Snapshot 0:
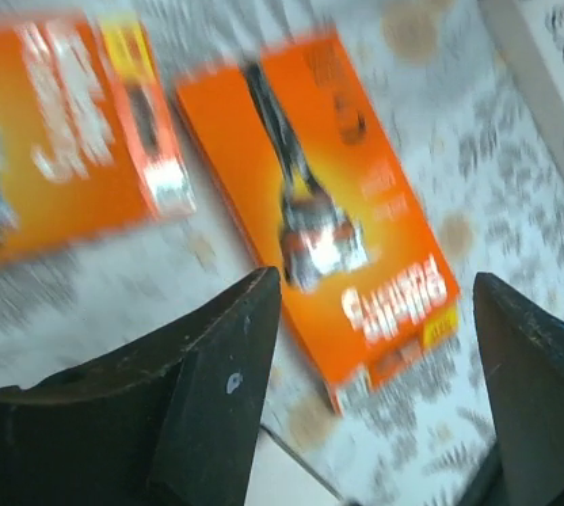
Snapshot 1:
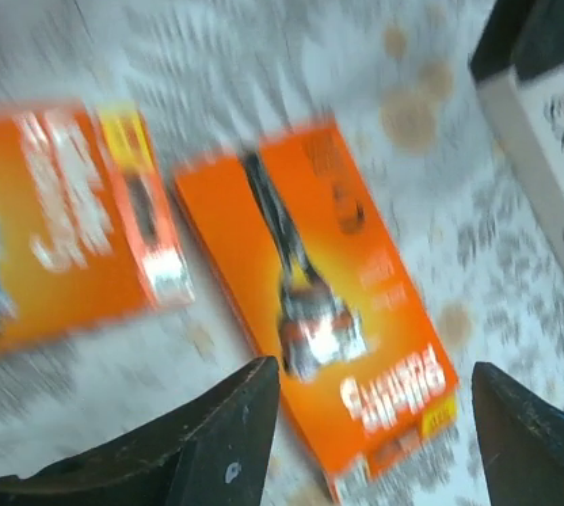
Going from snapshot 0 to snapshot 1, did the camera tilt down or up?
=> up
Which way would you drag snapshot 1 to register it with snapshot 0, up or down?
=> up
